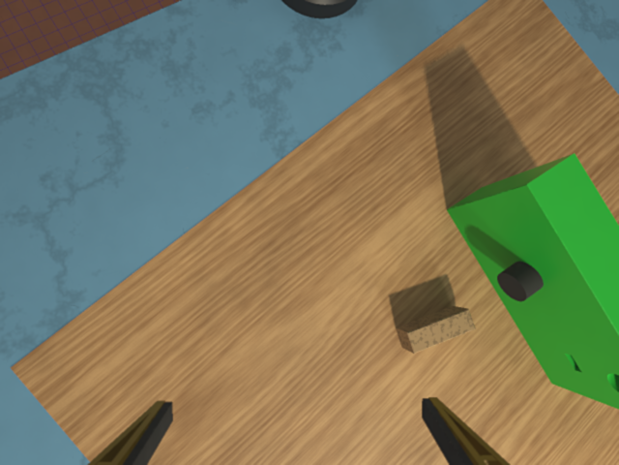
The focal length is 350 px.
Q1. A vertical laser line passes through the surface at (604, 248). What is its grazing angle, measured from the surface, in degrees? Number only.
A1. 90

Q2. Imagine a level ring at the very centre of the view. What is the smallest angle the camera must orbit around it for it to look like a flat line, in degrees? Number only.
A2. 79

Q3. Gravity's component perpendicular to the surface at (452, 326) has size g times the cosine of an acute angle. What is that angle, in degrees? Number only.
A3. 0

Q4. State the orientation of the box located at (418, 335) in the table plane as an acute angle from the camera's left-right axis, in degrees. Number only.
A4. 18

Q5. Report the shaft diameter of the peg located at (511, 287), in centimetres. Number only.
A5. 2.5

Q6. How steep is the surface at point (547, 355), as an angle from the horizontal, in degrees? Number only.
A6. 90

